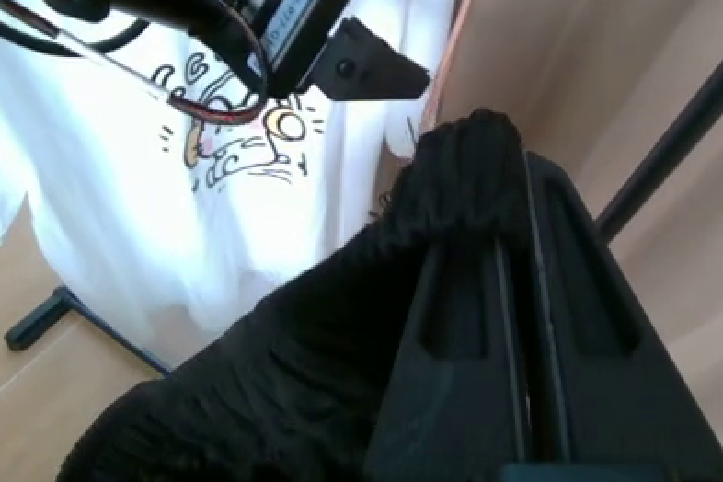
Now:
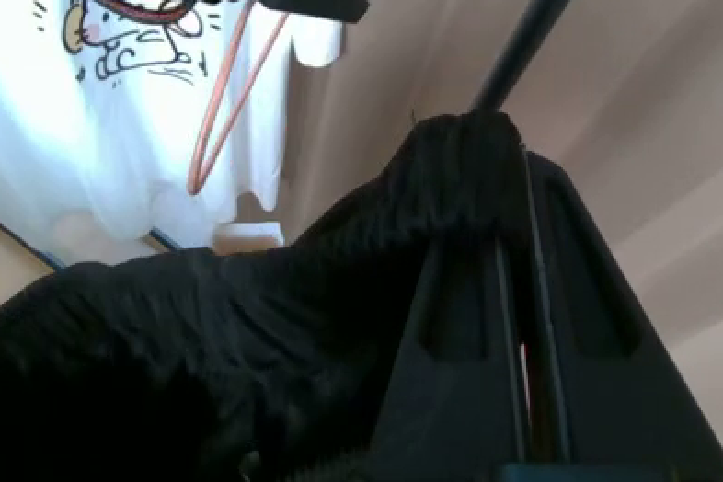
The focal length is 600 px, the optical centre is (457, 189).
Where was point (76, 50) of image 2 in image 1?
[193, 164]
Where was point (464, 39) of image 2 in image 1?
[551, 122]
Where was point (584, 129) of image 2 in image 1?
[680, 203]
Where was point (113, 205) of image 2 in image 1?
[209, 298]
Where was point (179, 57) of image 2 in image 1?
[278, 159]
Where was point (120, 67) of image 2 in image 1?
[225, 172]
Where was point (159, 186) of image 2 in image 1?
[247, 276]
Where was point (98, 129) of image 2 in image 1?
[203, 232]
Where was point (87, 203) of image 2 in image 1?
[184, 298]
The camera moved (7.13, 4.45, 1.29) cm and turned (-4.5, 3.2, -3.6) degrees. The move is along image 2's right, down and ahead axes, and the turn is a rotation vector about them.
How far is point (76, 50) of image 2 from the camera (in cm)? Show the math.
Match in image 1: (193, 164)
Lens distortion: small
Corrected for the turn = (193, 164) rotated by (4.5, -3.2, 3.6) degrees = (153, 97)
Parallax in x = 153 - 76 = 77 px
Pixels from centre = 153 - 457 = -304 px
Depth = (focal length * move right - pixels from centre * move ahead) / parallax = (600 * 7.13 - (-304) * 1.29) / 77 = (4278 - (-392.16)) / 77 = 4670.16 / 77 = 60.7 cm
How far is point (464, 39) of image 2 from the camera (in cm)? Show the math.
Match in image 1: (551, 122)
Lens distortion: small
Corrected for the turn = (551, 122) rotated by (4.5, -3.2, 3.6) degrees = (523, 80)
Parallax in x = 523 - 464 = 59 px
Pixels from centre = 523 - 457 = 66 px
Depth = (focal length * move right - pixels from centre * move ahead) / parallax = (600 * 7.13 - 66 * 1.29) / 59 = (4278 - 85.14) / 59 = 4192.86 / 59 = 71.1 cm
